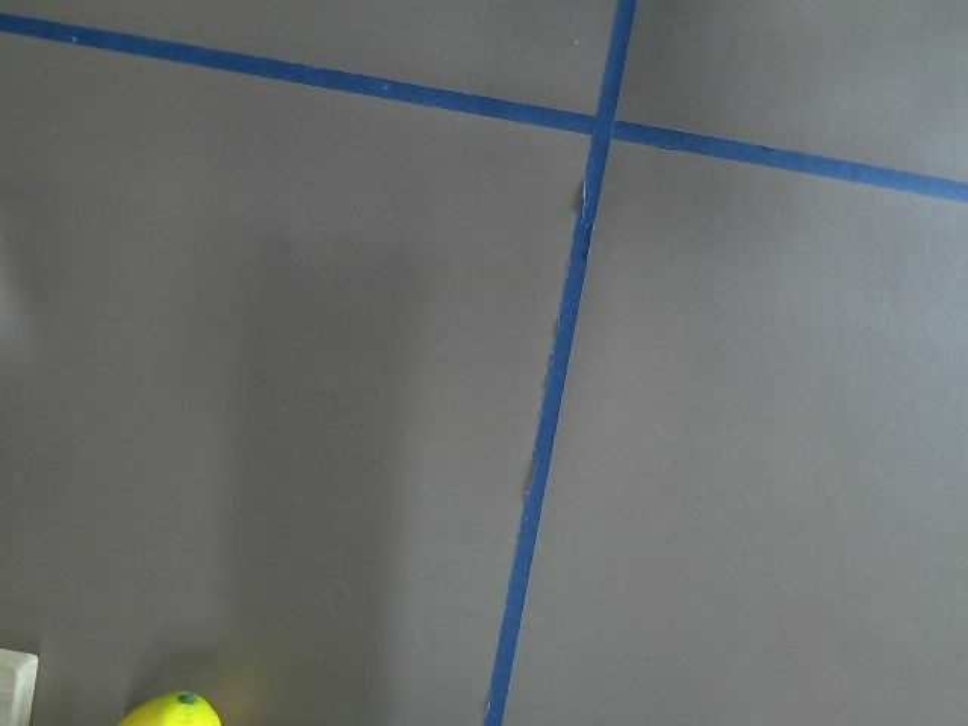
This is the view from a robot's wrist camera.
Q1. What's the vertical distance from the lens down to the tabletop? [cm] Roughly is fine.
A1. 38 centimetres

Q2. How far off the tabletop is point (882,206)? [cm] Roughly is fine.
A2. 0 centimetres

